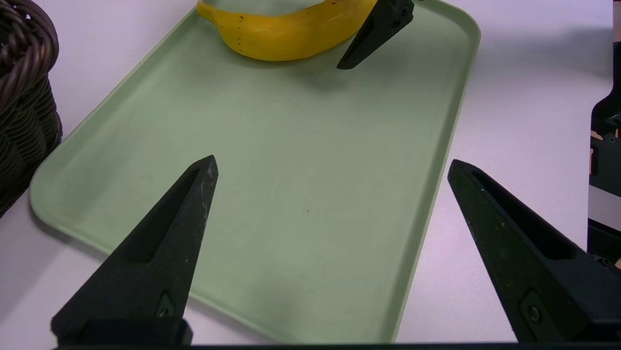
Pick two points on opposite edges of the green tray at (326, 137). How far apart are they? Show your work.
Actual span ≈ 28.1 cm
Opposite edges: (105, 98), (435, 192)
Span in the image = sqrt((435 - 105)^2 + (192 - 98)^2) = 343 px
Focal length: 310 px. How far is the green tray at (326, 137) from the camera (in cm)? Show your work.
Depth = focal length * actual span / span in the image = 310 * 28.1 / 343 = 25.4 cm
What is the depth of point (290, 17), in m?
0.276
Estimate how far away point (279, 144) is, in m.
0.263
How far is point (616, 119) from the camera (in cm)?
43.6
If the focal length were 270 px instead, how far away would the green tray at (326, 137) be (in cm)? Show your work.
Depth = focal length * actual span / span in the image = 270 * 28.1 / 343 = 22.1 cm
